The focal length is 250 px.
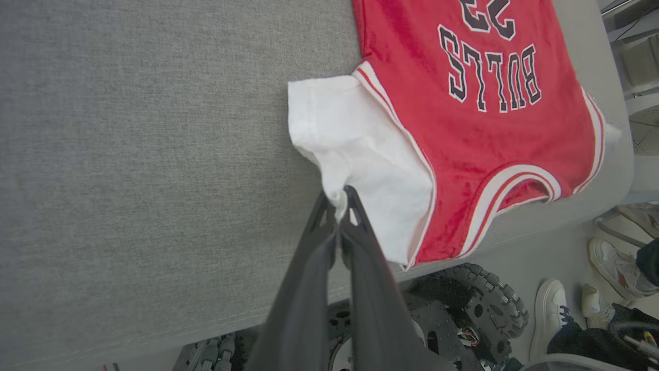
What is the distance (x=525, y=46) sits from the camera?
0.907 feet

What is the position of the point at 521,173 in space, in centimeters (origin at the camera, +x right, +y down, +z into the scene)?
(19.1, -0.3, 24.5)

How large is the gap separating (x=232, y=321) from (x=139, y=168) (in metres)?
0.11

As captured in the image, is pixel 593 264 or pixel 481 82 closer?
pixel 481 82

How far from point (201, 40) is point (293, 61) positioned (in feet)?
0.19

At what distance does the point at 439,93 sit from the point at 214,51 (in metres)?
0.18

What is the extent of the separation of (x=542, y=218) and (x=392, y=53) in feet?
0.97

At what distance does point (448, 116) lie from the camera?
219mm

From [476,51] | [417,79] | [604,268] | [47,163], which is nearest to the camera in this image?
[47,163]

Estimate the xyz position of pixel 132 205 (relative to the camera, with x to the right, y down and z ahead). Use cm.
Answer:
(-10.7, 1.6, 13.4)

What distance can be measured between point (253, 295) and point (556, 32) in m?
0.46

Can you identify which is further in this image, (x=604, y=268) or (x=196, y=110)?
(x=604, y=268)

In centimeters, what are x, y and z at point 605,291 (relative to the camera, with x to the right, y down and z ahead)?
(121.2, 50.6, 102.4)

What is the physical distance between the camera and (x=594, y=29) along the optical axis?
16.27 inches

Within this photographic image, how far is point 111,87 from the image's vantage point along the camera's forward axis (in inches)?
5.11

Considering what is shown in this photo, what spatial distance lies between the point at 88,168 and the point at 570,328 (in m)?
1.17

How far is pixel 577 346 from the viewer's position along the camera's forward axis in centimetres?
66.4

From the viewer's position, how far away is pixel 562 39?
314mm

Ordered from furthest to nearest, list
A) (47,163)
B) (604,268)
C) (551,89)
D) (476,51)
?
(604,268), (551,89), (476,51), (47,163)

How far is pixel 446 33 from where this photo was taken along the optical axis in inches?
8.82

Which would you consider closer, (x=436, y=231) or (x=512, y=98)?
(x=436, y=231)

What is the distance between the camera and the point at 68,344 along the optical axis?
0.13 meters

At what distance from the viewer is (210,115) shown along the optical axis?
0.15 m
